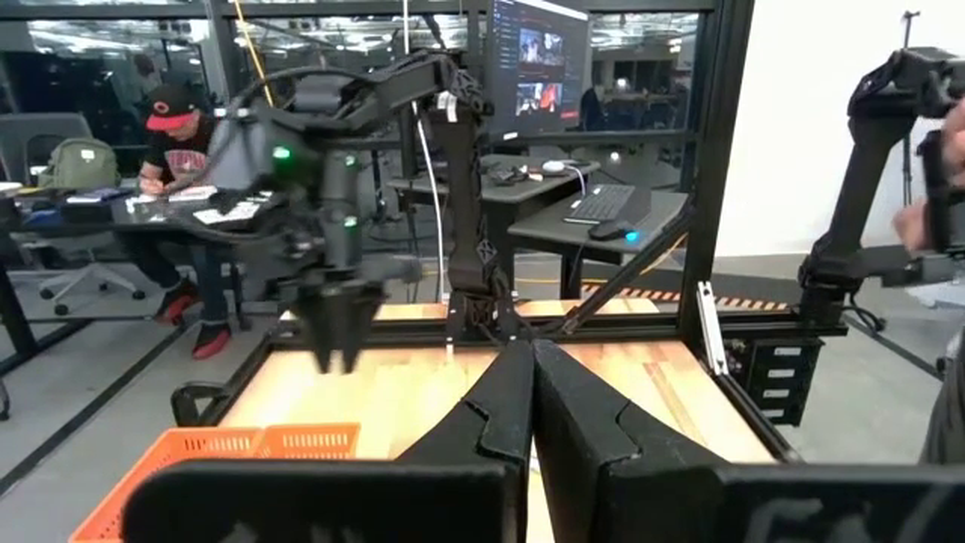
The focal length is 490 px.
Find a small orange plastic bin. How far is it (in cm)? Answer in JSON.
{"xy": [320, 442], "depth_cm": 56.3}
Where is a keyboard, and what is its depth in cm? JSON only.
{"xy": [611, 201], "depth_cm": 134.5}
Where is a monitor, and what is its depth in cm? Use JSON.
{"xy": [537, 29], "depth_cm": 127.2}
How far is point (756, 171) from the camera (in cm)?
308.8
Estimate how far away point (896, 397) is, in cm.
195.7
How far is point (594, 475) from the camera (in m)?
0.062
